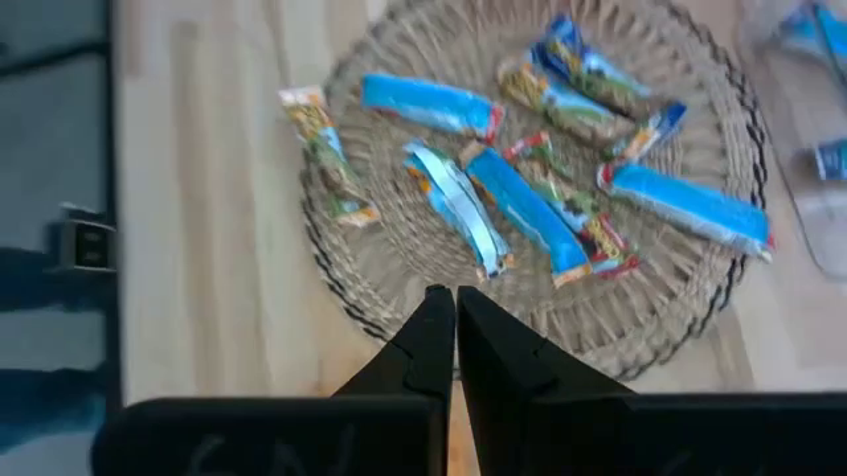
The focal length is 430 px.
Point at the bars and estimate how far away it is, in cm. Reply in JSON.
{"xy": [531, 210], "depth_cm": 32.3}
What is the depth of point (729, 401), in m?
0.035
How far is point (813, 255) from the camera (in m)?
0.310
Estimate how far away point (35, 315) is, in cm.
41.1
